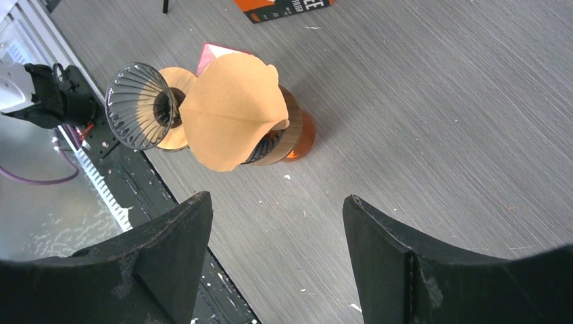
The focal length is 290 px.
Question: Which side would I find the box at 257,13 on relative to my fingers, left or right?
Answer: left

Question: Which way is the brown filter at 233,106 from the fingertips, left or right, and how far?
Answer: left 4.0 cm

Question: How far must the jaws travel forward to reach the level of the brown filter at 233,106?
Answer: 12.5 cm

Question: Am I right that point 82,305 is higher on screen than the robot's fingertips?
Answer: no

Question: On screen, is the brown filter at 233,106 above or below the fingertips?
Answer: above

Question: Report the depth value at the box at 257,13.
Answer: 45.1 cm

